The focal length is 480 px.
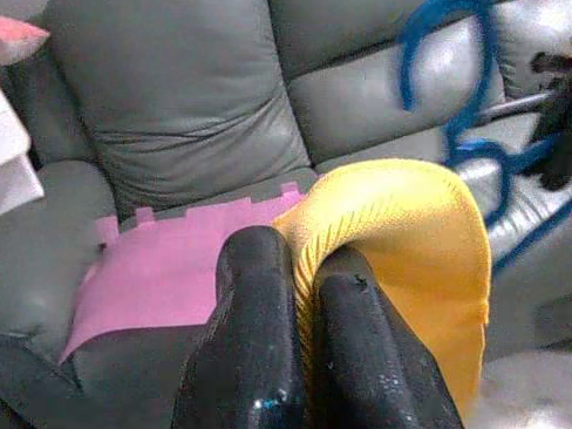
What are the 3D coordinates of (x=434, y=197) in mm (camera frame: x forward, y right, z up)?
(100, 30, 3)

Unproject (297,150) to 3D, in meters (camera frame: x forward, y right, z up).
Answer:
(1.238, 0.025, 0.165)

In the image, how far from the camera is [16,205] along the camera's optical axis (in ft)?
3.139

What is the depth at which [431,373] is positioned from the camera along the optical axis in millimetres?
64

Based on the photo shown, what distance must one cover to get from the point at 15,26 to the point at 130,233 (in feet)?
1.716

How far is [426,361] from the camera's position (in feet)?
0.214

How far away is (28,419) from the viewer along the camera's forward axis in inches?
33.30

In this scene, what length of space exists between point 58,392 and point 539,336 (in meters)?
0.940

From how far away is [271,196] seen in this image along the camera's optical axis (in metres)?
1.080

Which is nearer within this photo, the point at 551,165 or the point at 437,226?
the point at 437,226

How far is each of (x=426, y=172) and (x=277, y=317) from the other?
0.168 feet

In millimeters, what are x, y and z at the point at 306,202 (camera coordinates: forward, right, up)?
(94, 4, 2)

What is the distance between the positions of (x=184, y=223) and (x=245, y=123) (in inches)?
12.41

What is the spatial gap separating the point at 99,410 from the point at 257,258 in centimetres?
88.2

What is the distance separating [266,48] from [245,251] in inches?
46.71

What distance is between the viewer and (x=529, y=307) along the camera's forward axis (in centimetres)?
93.7

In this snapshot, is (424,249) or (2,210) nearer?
(424,249)

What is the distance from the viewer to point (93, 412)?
0.826 meters

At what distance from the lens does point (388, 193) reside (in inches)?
3.77

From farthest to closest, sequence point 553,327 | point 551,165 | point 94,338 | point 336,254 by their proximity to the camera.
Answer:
point 553,327 > point 94,338 > point 551,165 > point 336,254

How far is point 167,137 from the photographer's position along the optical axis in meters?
1.133

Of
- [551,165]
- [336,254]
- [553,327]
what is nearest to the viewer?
[336,254]
